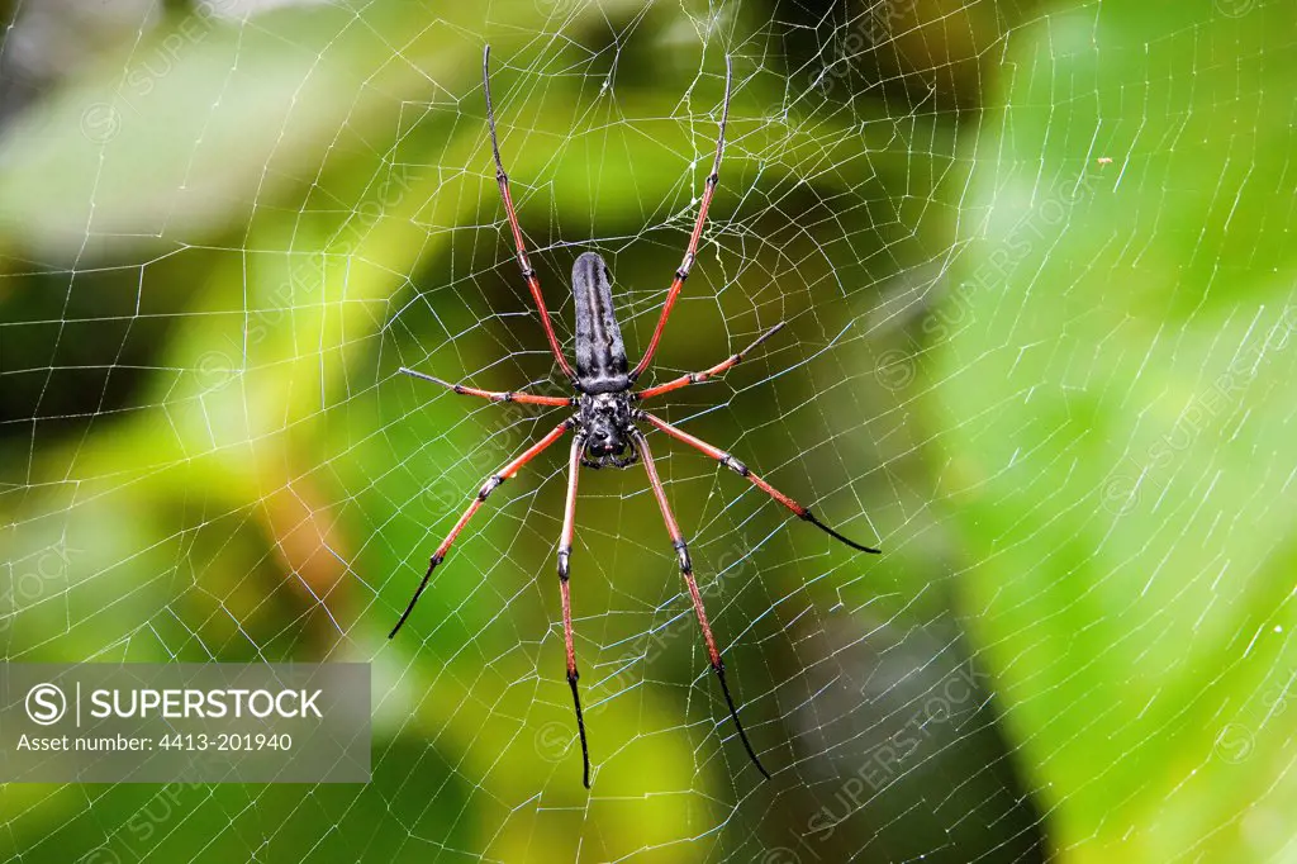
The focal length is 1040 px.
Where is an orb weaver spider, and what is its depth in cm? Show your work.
Location: (611, 414)
Endpoints: (487, 46), (585, 782)
Span in pixels = √((585 − 487)² + (782 − 46)²) = 742 px
Physical span ≈ 13.2 cm
Depth = focal length × physical span / span in pixels = 1040 × 13.2 / 742 = 18.5 cm
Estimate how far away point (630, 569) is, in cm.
19.3
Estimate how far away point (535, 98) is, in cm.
17.3
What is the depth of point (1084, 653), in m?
0.141
